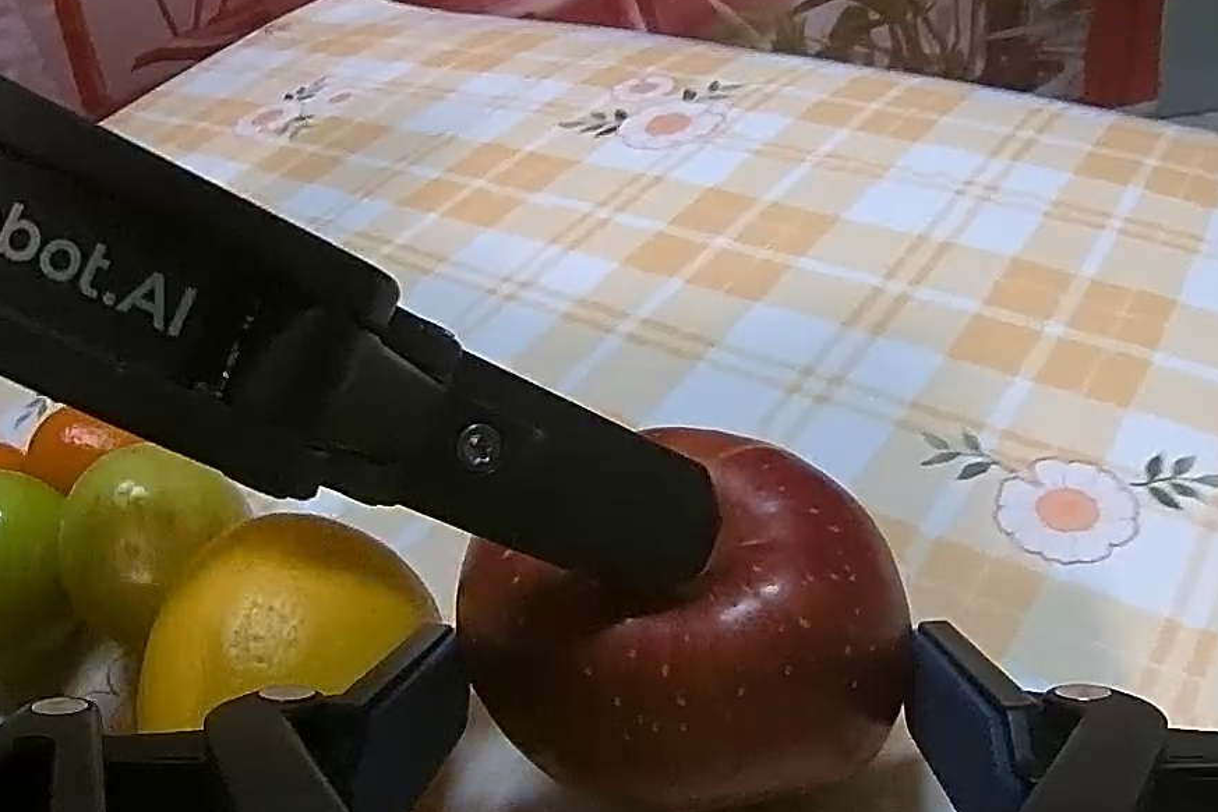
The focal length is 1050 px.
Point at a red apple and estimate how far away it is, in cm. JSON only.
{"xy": [745, 685], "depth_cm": 11.9}
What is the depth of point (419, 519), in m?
0.241
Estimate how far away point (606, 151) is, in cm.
37.0
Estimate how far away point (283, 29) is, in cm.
57.8
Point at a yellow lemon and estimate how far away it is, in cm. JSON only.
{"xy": [288, 603], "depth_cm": 15.6}
